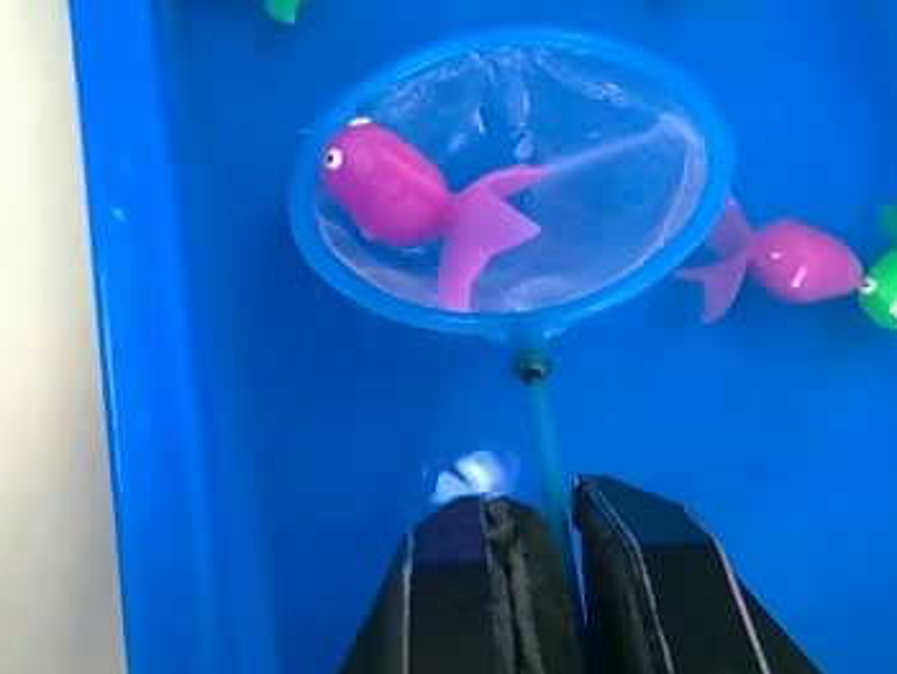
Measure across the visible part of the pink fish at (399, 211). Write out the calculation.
Actual size ≈ 3.3 cm
Endpoints: (332, 193), (522, 245)
Size in the image = √((522 - 332)² + (245 - 193)²) = 197 px
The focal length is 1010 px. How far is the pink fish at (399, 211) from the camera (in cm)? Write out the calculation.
Distance = focal length × actual size / size in the image = 1010 × 3.3 / 197 = 16.9 cm
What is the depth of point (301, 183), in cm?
16.7
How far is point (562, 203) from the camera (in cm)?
17.3
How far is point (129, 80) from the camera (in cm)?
15.4
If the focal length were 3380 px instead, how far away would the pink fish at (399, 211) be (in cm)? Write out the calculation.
Distance = focal length × actual size / size in the image = 3380 × 3.3 / 197 = 56.6 cm
